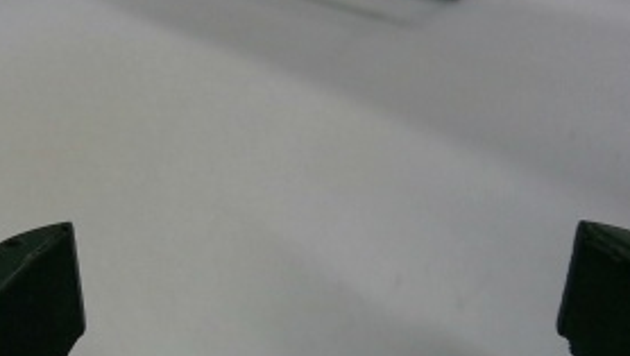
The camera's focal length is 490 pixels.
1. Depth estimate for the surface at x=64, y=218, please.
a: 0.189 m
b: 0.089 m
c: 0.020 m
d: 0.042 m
a: 0.189 m
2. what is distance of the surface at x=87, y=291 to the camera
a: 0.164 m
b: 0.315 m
a: 0.164 m
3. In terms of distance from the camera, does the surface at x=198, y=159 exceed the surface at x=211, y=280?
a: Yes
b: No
a: Yes
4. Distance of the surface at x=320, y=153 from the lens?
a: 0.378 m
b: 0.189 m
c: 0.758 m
b: 0.189 m
